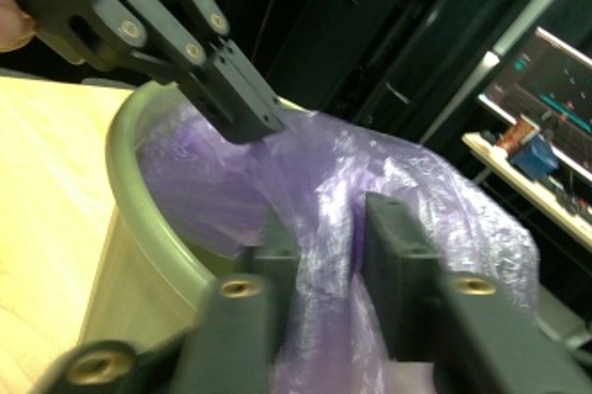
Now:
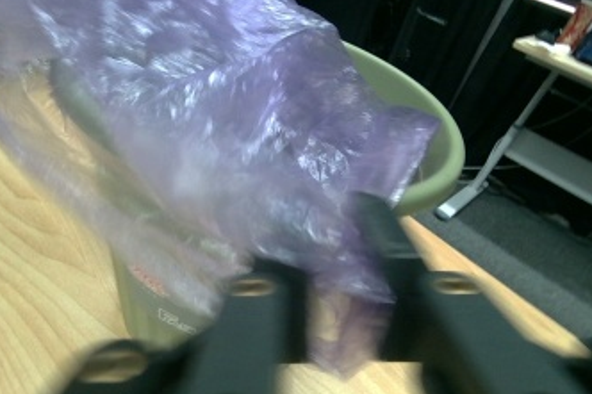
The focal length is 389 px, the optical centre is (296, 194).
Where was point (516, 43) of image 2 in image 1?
[464, 137]
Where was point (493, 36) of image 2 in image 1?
[444, 122]
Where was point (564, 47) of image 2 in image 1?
[502, 151]
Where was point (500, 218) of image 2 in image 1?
hidden
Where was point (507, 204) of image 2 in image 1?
hidden
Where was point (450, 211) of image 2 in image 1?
hidden
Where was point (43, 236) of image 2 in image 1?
out of view
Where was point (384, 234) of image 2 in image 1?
on the gripper
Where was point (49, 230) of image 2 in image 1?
out of view
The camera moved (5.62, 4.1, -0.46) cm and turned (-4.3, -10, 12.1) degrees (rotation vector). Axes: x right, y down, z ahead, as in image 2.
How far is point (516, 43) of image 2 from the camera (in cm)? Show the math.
Same point in image 1: (464, 137)
Lens distortion: small
Without the rotation = (464, 137) rotated by (4.3, 10, -12.1) degrees = (534, 54)
Disparity in x = 534 − 516 = 18 px
Pixels from centre = 534 − 296 = 238 px
Depth = (focal length × move right − pixels from centre × move ahead) ÷ disparity = (389 × 5.62 − 238 × (-0.46)) ÷ 18 = (2186.18 − (-109.48)) ÷ 18 = 2295.66 ÷ 18 = 127.5 cm
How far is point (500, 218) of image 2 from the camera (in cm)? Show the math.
Same point in image 1: hidden, so can't triangulate
Depth ≈ 180.5 cm
